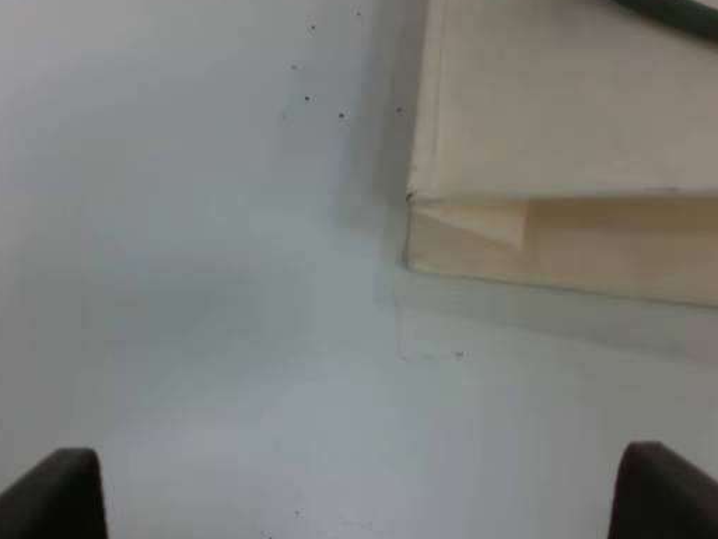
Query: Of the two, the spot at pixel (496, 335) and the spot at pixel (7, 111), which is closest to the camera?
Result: the spot at pixel (496, 335)
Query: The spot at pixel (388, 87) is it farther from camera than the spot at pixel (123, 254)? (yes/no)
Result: yes
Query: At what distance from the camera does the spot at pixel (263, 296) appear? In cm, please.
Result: ~36.6 cm
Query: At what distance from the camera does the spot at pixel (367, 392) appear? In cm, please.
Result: ~34.2 cm
